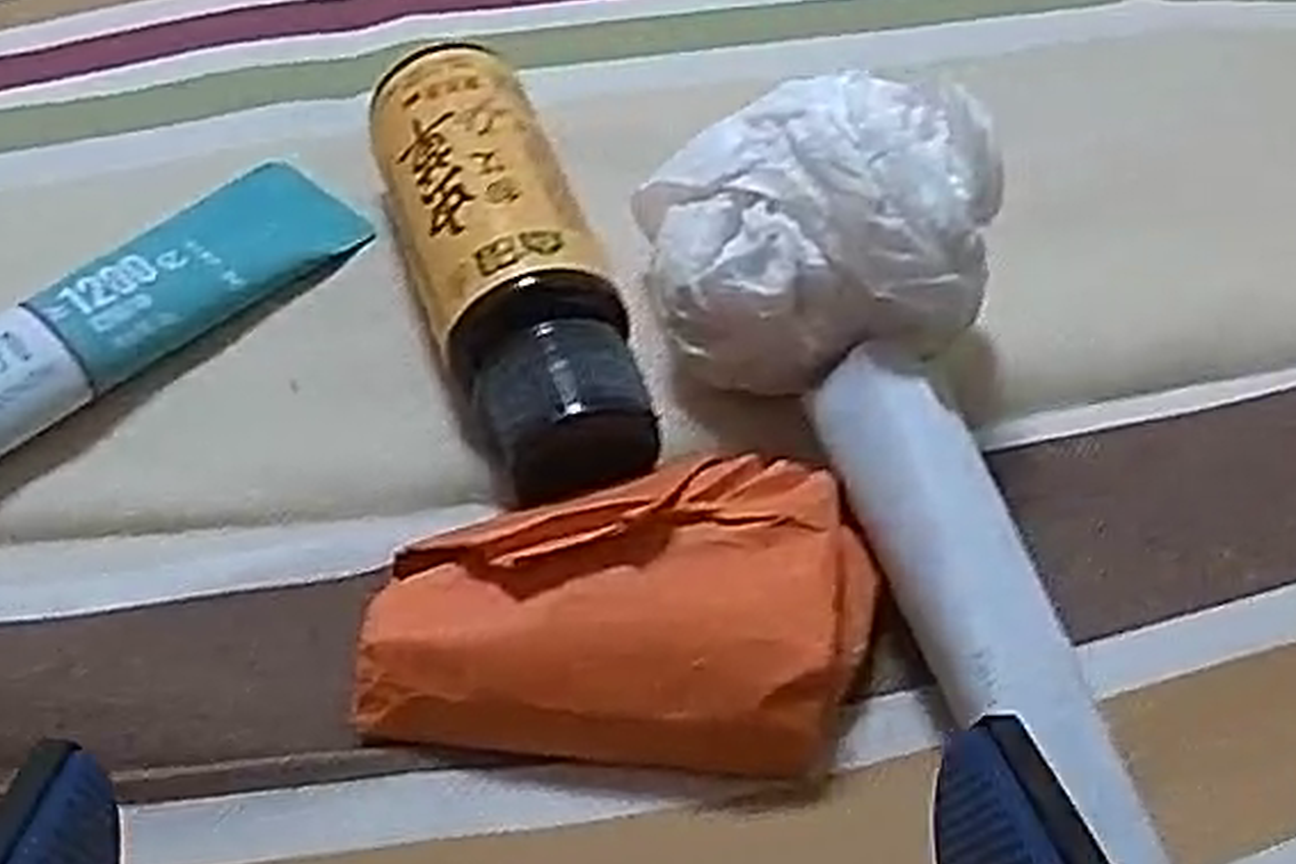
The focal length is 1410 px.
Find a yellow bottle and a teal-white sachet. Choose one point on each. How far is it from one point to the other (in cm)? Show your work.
Yellow bottle: pixel (494, 264), depth ≈ 16.7 cm
Teal-white sachet: pixel (49, 378), depth ≈ 17.2 cm
Gap across the image ≈ 5.8 cm
Depth gap = 17.2 − 16.7 = 0.5 cm
Straight-line distance = √(gap across the image² + depth gap²) = √(5.8² + 0.5²) = 5.8 cm
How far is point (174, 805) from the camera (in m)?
0.142
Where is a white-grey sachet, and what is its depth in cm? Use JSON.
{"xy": [974, 572], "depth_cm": 14.3}
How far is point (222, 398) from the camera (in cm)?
18.0
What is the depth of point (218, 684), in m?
0.152
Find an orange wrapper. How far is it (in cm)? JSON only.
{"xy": [620, 618], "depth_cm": 14.3}
